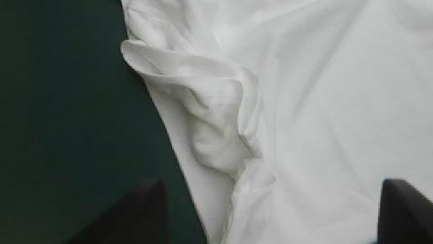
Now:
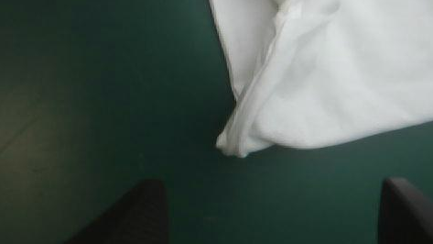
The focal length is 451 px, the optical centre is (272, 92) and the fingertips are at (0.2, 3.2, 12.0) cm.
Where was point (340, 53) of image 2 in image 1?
[284, 210]
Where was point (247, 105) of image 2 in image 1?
out of view
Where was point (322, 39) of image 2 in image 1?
[268, 203]
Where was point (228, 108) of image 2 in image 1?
out of view
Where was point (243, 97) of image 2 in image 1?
out of view
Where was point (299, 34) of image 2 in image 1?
[249, 204]
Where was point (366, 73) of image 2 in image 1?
[304, 222]
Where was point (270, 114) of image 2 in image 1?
out of view
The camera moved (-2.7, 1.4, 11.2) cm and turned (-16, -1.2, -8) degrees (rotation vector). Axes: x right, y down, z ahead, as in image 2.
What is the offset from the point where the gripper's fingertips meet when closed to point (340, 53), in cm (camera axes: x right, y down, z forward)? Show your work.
In image 1: (284, 210)
Lens distortion: small
Without the rotation = (284, 210) rotated by (16, 1.2, 8) degrees = (286, 83)
Parallax in x = 286 − 340 = -54 px
Pixels from centre = 286 − 272 = 14 px
Depth = (focal length × move right − pixels from centre × move ahead) / parallax = (451 × (-2.7) − 14 × 11.2) / (-54) = (-1217.7 − 156.8) / (-54) = -1374.5 / (-54) = 25.5 cm
Right of the camera = (x − centre x) × depth / focal length = (340 − 272) × 25.5 / 451 = 3.8 cm
Down from the camera = (y − centre y) × depth / focal length = (53 − 92) × 25.5 / 451 = -2.2 cm
Offset = (right, down, depth) − fingertips = (3.8, -2.2, 25.5) − (0.2, 3.2, 12.0) = (3.6, -5.4, 13.5) cm
If I closed now, would that point be between the fingertips? no
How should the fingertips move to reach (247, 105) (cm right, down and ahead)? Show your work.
In image 1: out of view, so can't triangulate
Depth by eye ≈ 21.2 cm
Right of the camera = (x − centre x) × depth / focal length = (247 − 272) × 21.2 / 451 = -1.2 cm
Down from the camera = (y − centre y) × depth / focal length = (105 − 92) × 21.2 / 451 = 0.6 cm
Offset = (right, down, depth) − fingertips = (-1.2, 0.6, 21.2) − (0.2, 3.2, 12.0) = (-1.4, -2.6, 9.2) cm
If I closed now, would that point be between the fingertips? no
